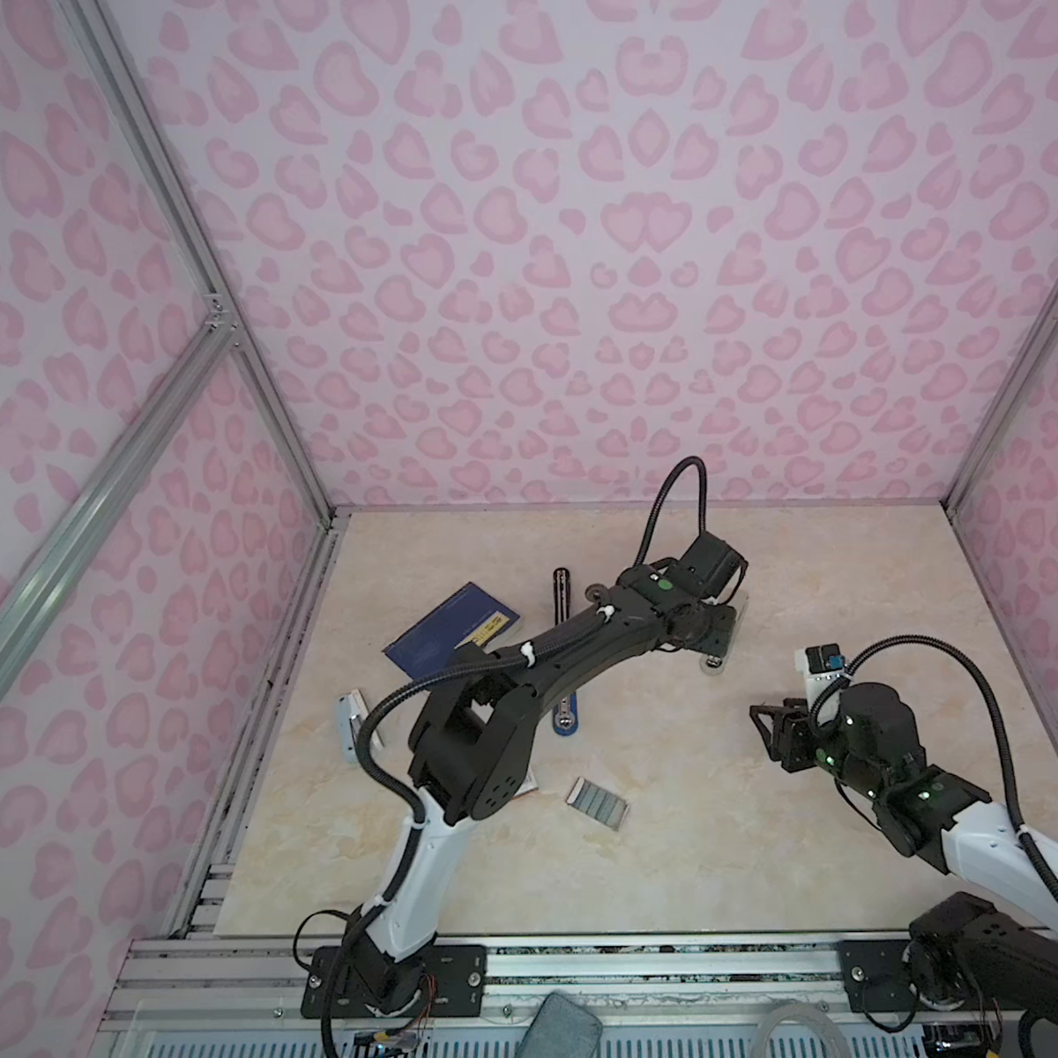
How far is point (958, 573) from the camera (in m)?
1.141
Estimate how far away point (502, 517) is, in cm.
121.9
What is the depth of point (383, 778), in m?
0.526
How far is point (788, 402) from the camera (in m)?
1.101
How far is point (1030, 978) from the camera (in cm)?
56.4
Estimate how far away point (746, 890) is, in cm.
81.7
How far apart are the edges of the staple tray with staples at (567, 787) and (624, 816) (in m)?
0.083
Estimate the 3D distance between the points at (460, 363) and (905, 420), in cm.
75.2
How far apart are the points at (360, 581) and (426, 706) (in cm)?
64.0
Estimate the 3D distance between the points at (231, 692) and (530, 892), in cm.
54.0
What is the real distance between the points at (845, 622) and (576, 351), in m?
0.608
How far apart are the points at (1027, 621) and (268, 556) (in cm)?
125.3
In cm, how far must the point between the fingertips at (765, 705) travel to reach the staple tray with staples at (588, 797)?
26.6
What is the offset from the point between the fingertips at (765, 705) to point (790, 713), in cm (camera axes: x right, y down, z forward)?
0.7, -1.0, -8.9
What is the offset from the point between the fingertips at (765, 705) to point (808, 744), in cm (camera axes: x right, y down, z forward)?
2.4, 2.1, -10.6
